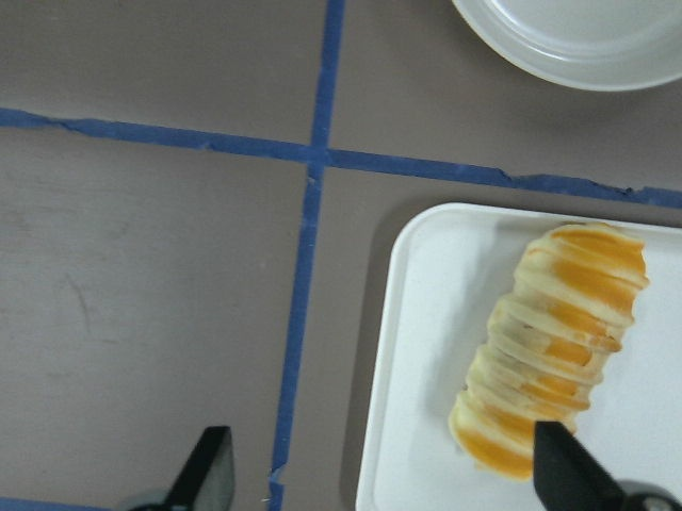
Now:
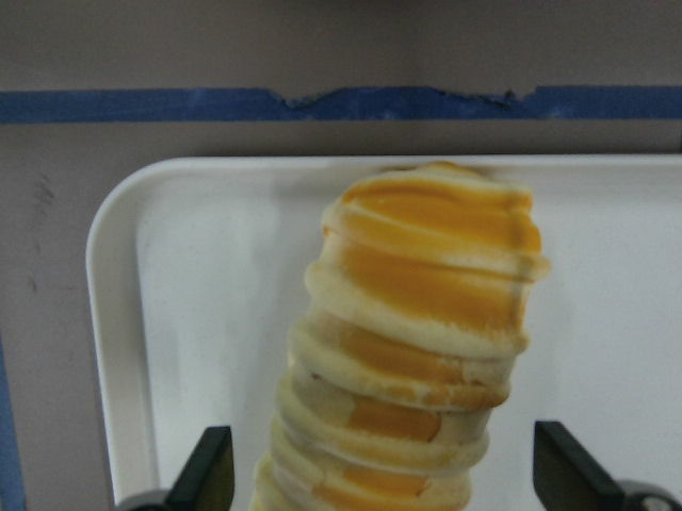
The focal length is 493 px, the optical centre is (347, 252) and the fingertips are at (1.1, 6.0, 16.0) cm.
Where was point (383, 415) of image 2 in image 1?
[565, 348]
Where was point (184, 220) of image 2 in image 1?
[442, 236]
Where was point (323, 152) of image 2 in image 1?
[529, 208]
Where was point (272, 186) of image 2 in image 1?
[495, 223]
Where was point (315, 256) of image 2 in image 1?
[515, 264]
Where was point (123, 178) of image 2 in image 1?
[426, 208]
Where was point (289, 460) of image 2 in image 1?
[503, 371]
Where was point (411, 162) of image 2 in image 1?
[582, 220]
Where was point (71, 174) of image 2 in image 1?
[382, 201]
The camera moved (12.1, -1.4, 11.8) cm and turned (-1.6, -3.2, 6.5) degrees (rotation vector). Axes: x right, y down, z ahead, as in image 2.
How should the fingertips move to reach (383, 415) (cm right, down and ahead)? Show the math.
Match in image 1: (565, 348)
Lens distortion: small
Corrected for the turn = (565, 348) rotated by (1.6, 3.2, -6.5) degrees = (607, 309)
Parallax in x = 607 - 383 = 224 px
Pixels from centre = 607 - 347 = 260 px
Depth = (focal length * move right - pixels from centre * move ahead) / parallax = (493 * 12.1 - 260 * 11.8) / 224 = (5965.3 - 3068) / 224 = 2897.3 / 224 = 12.9 cm
Right of the camera = (x - centre x) * depth / focal length = (383 - 347) * 12.9 / 493 = 0.9 cm
Down from the camera = (y - centre y) * depth / focal length = (415 - 252) * 12.9 / 493 = 4.3 cm
Offset = (right, down, depth) - fingertips = (0.9, 4.3, 12.9) - (1.1, 6.0, 16.0) = (-0.2, -1.7, -3.1) cm
Between the fingers? no
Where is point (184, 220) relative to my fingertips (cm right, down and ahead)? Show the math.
Match in image 1: (442, 236)
Lens distortion: small
Corrected for the turn = (442, 236) rotated by (1.6, 3.2, -6.5) degrees = (468, 210)
Parallax in x = 468 - 184 = 284 px
Pixels from centre = 468 - 347 = 121 px
Depth = (focal length * move right - pixels from centre * move ahead) / parallax = (493 * 12.1 - 121 * 11.8) / 284 = (5965.3 - 1427.8) / 284 = 4537.5 / 284 = 16.0 cm
Right of the camera = (x - centre x) * depth / focal length = (184 - 347) * 16.0 / 493 = -5.3 cm
Down from the camera = (y - centre y) * depth / focal length = (220 - 252) * 16.0 / 493 = -1.0 cm
Offset = (right, down, depth) - fingertips = (-5.3, -1.0, 16.0) - (1.1, 6.0, 16.0) = (-6.4, -7.0, 0.0) cm
Between the fingers? no
